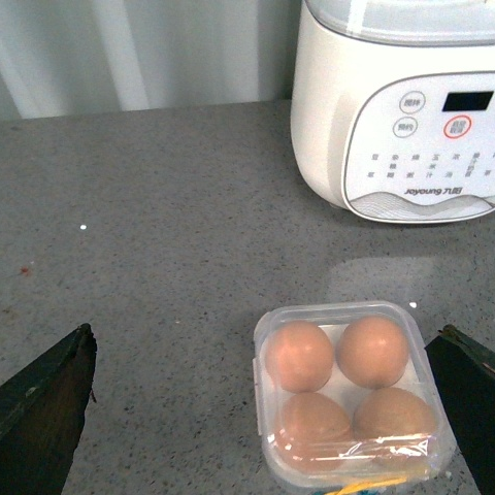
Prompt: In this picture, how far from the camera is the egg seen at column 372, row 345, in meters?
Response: Estimated at 0.239 m.

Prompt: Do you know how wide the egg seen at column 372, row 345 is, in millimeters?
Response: I'd say 40 mm.

